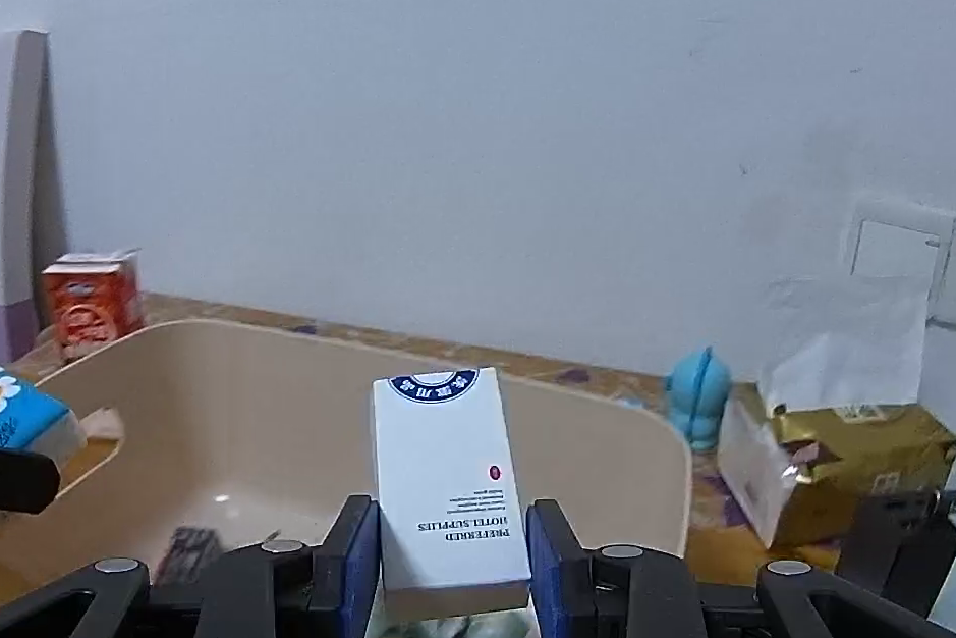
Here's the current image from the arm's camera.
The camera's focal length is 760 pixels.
Let me know the depth of the white box. Tell me briefly. -> Depth: 13.9 cm.
Width of the white box please. Tell me briefly. -> I'd estimate 2.5 cm.
distance from camera to the beige bin? Tell me briefly. -> The depth is 41.8 cm.
what is distance between the white box located at x=447, y=488 and the tissue pack located at x=797, y=474
Tell me briefly. -> About 31.7 cm.
